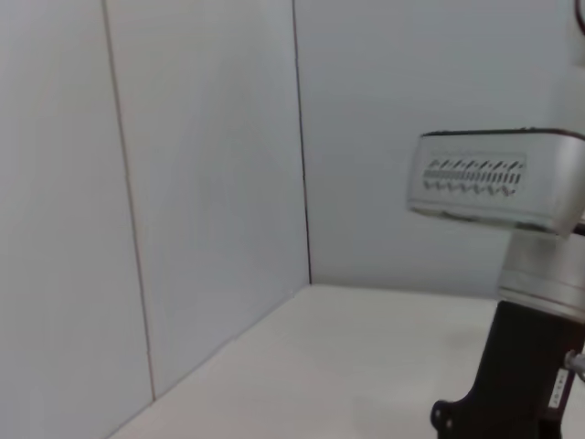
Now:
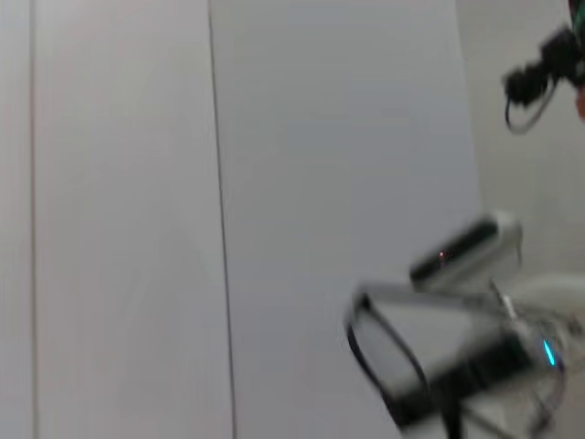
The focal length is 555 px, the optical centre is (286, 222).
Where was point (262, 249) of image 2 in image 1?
[337, 32]
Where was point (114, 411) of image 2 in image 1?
[197, 189]
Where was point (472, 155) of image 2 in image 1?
out of view
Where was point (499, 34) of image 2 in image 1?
out of view
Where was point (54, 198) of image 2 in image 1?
out of view
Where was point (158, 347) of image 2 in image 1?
[234, 131]
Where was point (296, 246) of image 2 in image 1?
[375, 29]
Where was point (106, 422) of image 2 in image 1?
[190, 199]
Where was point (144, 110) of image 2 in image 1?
out of view
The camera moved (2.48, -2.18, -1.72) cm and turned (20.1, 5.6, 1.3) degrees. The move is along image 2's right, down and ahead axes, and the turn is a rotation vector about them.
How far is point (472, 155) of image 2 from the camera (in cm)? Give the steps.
Match in image 1: out of view, so can't triangulate
Depth ≈ 83.0 cm
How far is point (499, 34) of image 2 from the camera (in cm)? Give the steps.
Match in image 1: out of view, so can't triangulate
Depth ≈ 168.6 cm
